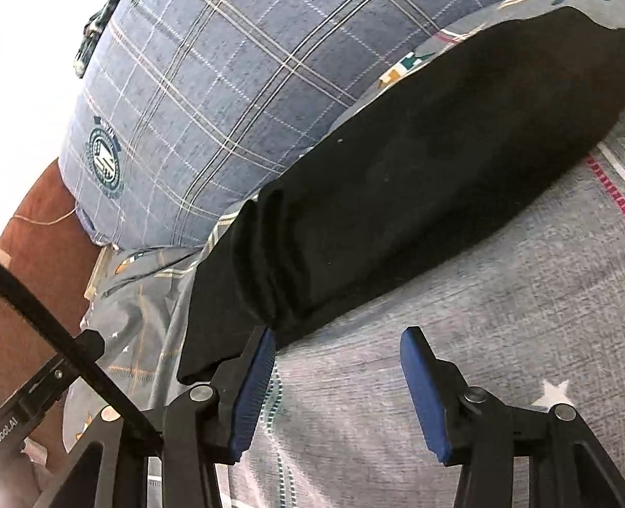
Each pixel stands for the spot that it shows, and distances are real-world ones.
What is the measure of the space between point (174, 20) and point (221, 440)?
1.730ft

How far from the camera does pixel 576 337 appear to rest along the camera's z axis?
0.292 feet

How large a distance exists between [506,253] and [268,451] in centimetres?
20.1

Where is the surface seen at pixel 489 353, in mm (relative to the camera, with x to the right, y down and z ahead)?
(77, 44, 117)

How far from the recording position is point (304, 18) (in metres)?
0.322

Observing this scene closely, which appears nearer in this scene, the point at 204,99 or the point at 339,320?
the point at 339,320

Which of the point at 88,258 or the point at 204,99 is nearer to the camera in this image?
the point at 204,99

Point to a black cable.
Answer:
[33, 307]

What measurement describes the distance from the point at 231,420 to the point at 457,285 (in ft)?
0.390

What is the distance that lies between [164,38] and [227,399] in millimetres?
521

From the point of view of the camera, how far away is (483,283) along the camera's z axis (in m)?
0.132

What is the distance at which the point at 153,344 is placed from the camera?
504mm

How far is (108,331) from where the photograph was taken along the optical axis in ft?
1.656

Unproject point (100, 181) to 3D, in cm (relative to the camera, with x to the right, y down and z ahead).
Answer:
(-47.3, -15.8, 57.1)

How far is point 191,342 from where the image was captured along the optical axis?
248mm

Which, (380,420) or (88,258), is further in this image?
(88,258)

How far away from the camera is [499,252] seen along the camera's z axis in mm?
130

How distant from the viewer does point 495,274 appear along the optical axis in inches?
5.06

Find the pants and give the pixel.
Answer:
(418,174)
